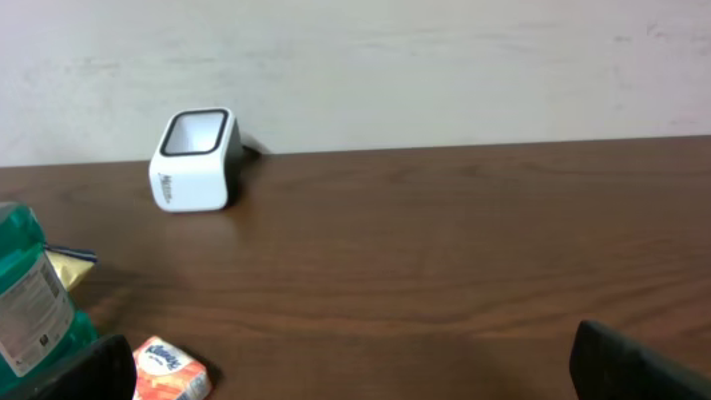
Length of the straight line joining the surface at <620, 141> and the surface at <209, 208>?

52.4 cm

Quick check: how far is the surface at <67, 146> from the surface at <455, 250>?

59.3 cm

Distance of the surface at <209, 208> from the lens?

49.0 cm

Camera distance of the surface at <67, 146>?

64.1 cm

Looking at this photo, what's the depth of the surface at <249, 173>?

57.8 cm

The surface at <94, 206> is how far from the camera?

52.6 cm

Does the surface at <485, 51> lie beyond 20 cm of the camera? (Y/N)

Y

